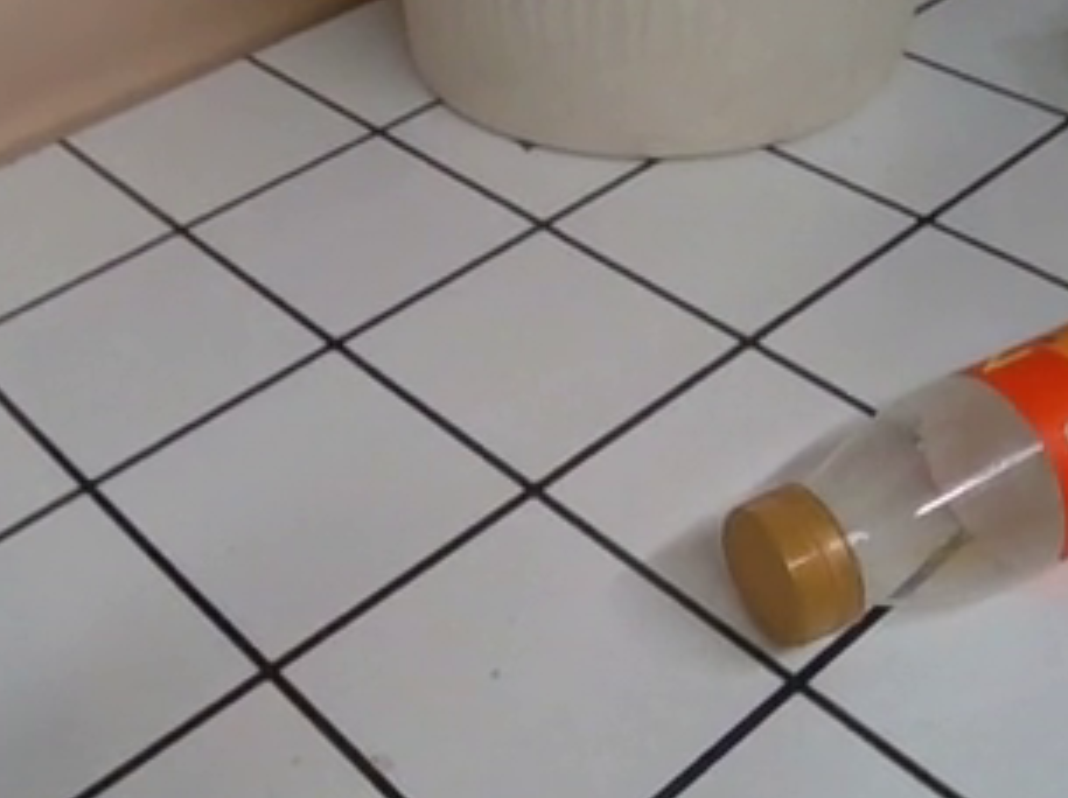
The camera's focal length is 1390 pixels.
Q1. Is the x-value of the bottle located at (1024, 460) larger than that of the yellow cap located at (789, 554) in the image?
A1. yes

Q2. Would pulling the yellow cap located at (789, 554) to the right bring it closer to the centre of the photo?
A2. no

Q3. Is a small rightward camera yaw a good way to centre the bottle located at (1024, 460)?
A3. yes

